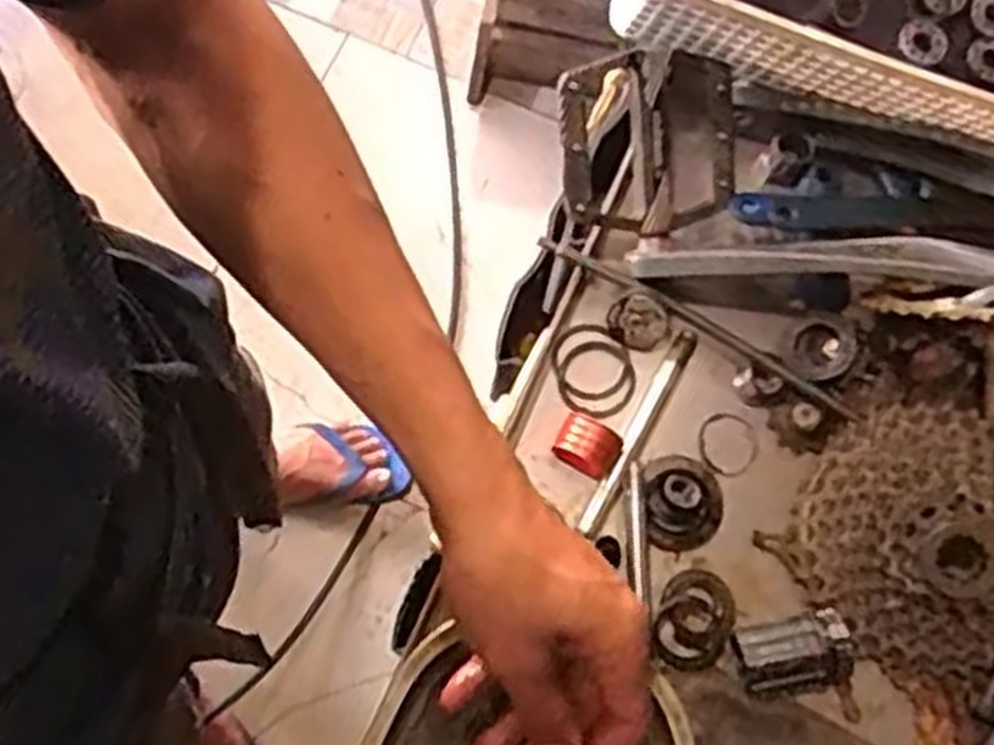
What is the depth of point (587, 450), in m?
0.538
